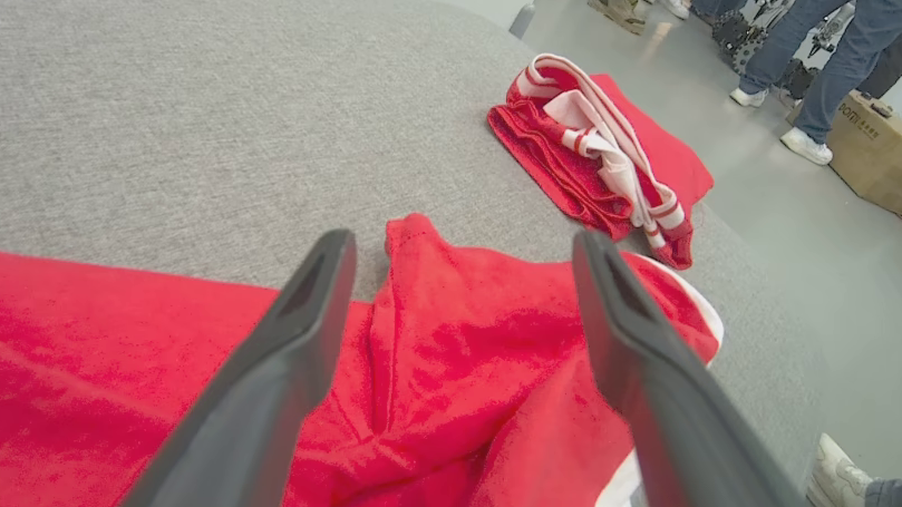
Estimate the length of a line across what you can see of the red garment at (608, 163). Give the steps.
Real size: about 14.7 cm
Endpoints: (514, 81), (690, 235)
Size in the image = sqrt((690 - 514)^2 + (235 - 81)^2) = 234 px
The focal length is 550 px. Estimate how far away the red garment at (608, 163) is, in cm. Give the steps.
Distance from the camera = focal length * real size / size in the image = 550 * 14.7 / 234 = 34.6 cm
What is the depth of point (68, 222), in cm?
17.7
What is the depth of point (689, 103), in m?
2.20
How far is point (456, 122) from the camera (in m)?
0.35
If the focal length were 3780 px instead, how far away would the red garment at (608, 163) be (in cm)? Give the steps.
Distance from the camera = focal length * real size / size in the image = 3780 * 14.7 / 234 = 237.5 cm
